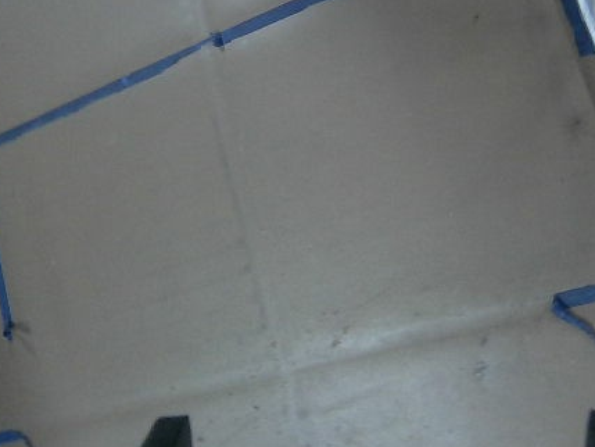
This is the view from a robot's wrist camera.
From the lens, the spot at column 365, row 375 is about 43 centimetres away.
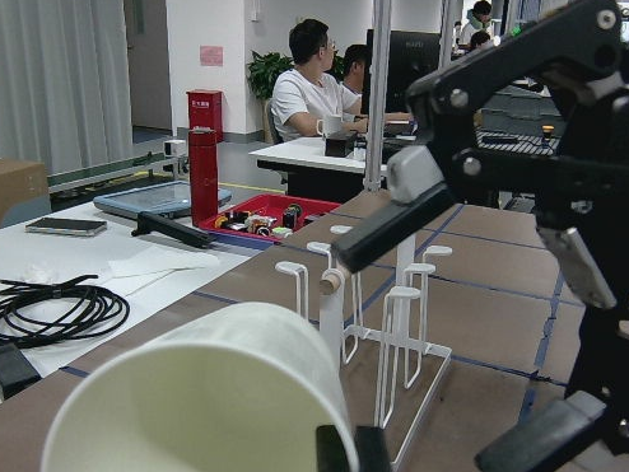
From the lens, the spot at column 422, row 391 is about 64 centimetres away.
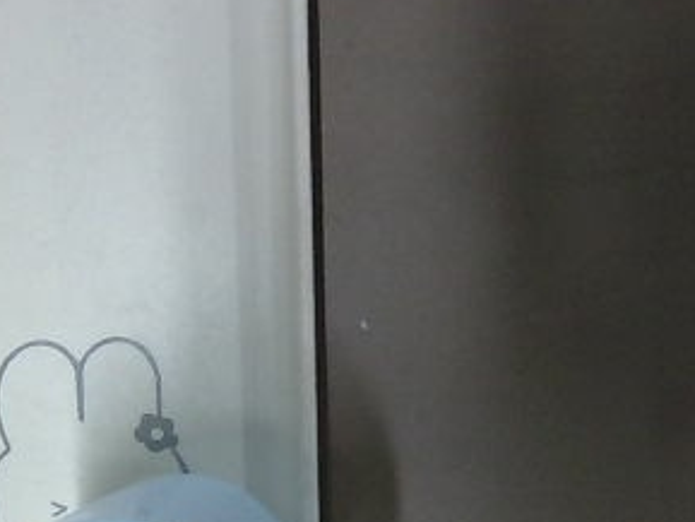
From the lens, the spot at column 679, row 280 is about 27 centimetres away.
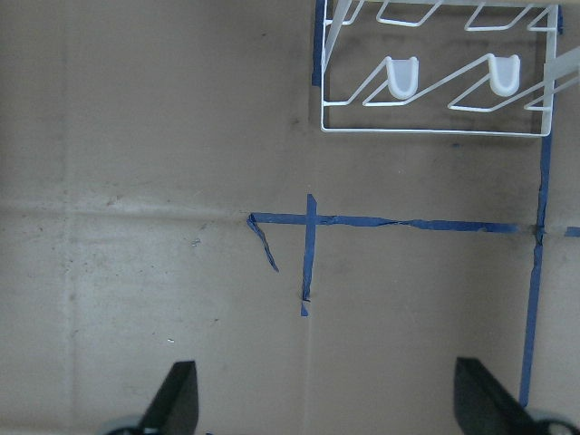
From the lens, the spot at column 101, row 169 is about 43 centimetres away.
